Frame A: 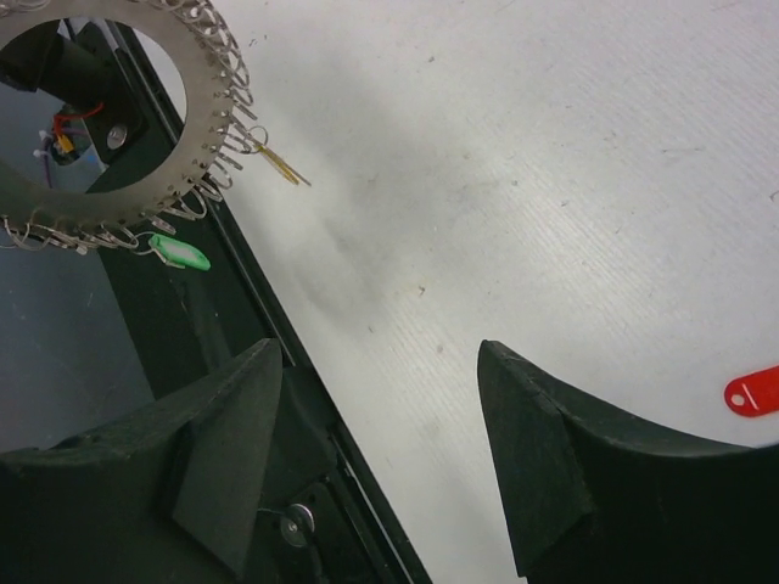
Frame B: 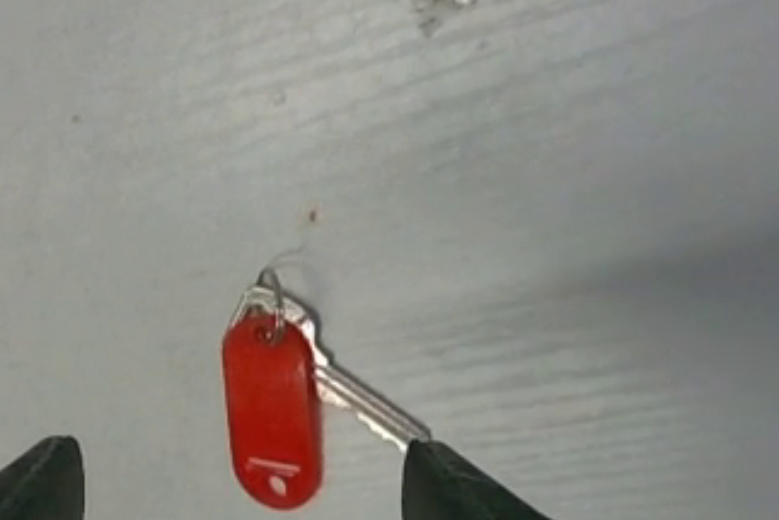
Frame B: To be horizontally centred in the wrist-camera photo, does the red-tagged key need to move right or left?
right
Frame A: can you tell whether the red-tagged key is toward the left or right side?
right
